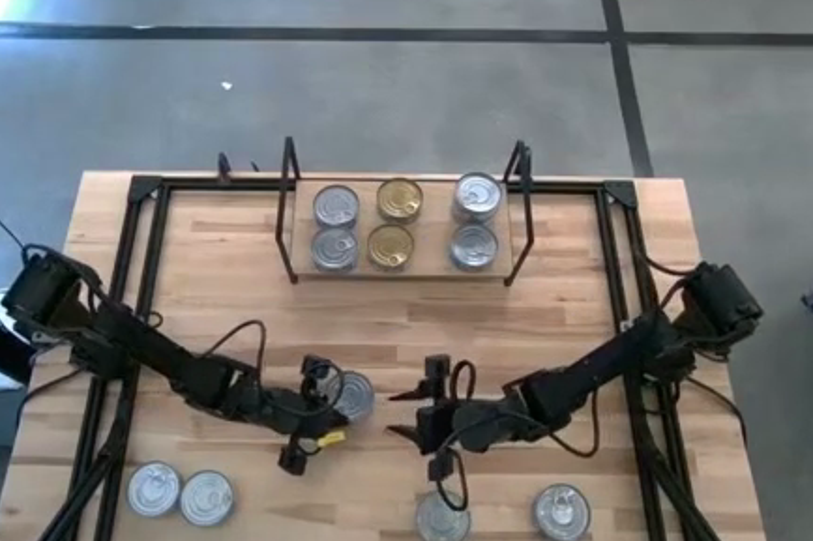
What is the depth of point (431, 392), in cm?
87.0
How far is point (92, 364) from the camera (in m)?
0.89
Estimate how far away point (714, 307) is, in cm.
67.6
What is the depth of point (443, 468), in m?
0.86
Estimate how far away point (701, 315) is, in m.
0.70
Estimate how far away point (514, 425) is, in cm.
78.4
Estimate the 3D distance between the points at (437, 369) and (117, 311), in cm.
43.8
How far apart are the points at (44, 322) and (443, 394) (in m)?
0.54
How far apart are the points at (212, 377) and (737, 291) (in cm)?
65.5
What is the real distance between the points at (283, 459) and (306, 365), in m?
0.15
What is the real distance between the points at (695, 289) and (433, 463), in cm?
41.7
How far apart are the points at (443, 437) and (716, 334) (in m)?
0.36
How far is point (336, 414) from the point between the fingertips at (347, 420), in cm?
3.4
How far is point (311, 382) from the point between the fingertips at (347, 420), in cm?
10.0
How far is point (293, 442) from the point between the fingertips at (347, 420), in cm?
10.5
